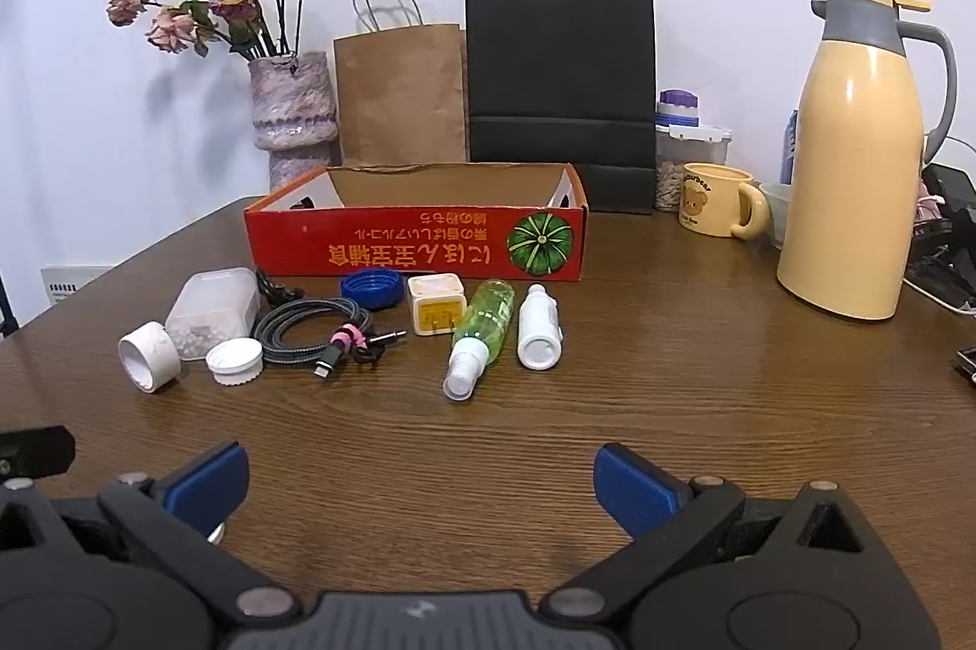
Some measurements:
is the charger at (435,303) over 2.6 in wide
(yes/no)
no

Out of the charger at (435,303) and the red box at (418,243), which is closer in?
charger

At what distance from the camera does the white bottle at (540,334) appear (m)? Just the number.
0.338

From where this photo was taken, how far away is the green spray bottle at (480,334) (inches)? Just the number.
13.6

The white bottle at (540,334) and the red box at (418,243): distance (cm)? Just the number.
18.6

